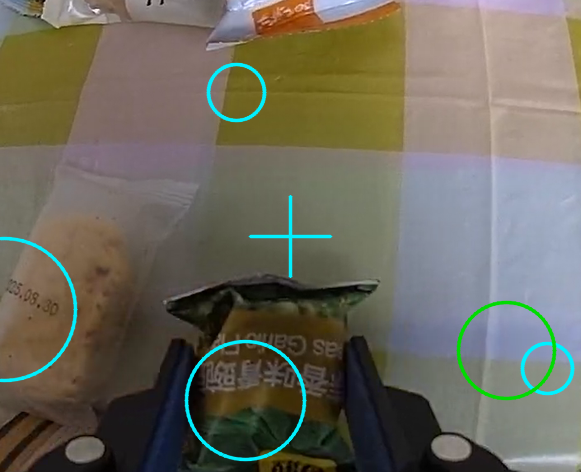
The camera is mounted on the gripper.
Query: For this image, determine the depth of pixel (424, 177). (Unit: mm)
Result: ~140 mm
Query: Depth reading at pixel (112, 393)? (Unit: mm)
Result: ~139 mm
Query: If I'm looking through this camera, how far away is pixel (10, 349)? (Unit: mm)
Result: ~128 mm
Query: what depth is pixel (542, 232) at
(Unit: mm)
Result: ~129 mm
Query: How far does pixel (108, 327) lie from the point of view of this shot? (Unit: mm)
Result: ~134 mm
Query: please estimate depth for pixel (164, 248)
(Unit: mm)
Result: ~149 mm
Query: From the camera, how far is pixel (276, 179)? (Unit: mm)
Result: ~148 mm
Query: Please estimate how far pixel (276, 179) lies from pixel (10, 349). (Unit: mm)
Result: ~93 mm
